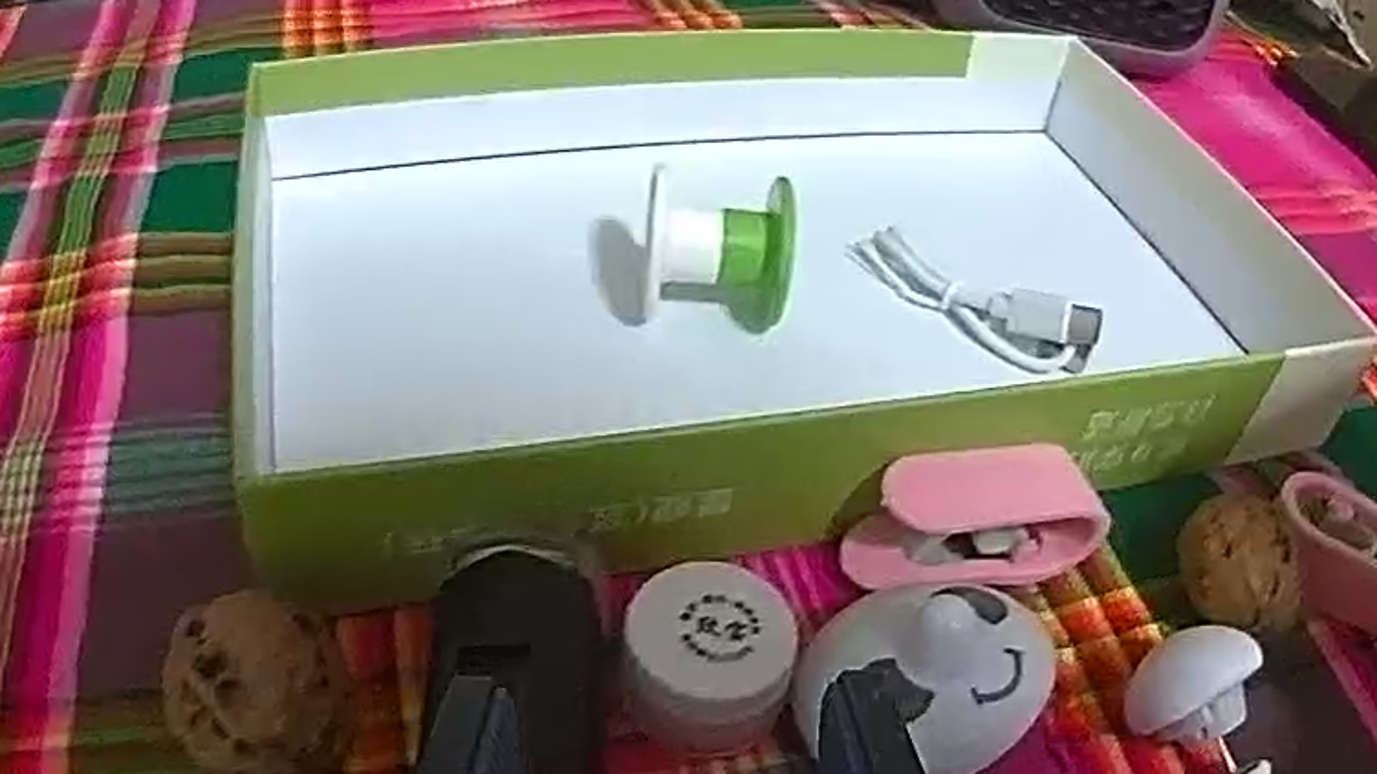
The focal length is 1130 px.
- Which direction of camera yaw, left or right, would bring the pink clip closer to the middle of the image?
A. left
B. right
- B
- If this photo were flipped vertically, top to bottom, would the white mushroom knob be on the left or right side of the black cylinder near (515, 639)?
A. right
B. left
- A
- Scanning the image left to right, which of the white mushroom knob or the black cylinder near (515, 639) would the arm reach last?
A. the black cylinder
B. the white mushroom knob
- B
- To guide a person at the camera from the walnut to the green-and-white spool, do I say go right or left?
A. right
B. left
- A
- If the photo were rotated 180 degrees, would the green-and-white spool be to the right or left of the pink clip?
A. left
B. right
- B
- In a re-render with exponential distance fog, which would show weaker contrast, the green-and-white spool or the white smiley disc?
A. the white smiley disc
B. the green-and-white spool
- B
